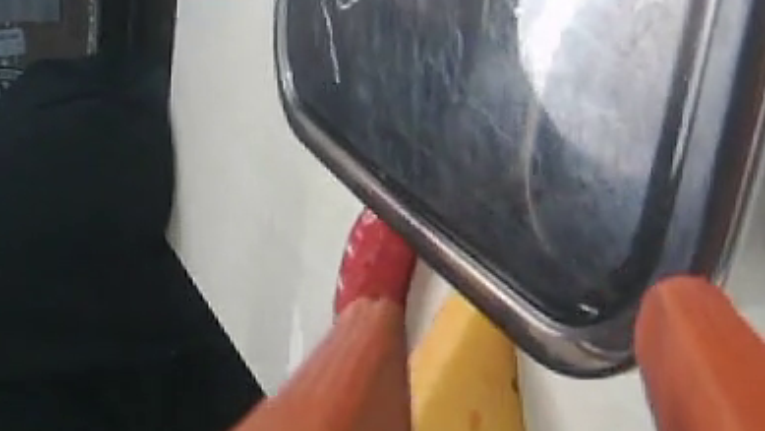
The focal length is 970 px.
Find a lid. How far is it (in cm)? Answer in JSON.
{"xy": [549, 6], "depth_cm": 19.5}
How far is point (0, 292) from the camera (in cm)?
83.3
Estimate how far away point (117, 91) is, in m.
0.87
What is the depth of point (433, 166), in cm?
23.2
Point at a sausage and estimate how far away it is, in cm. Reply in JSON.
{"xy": [366, 258], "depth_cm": 41.1}
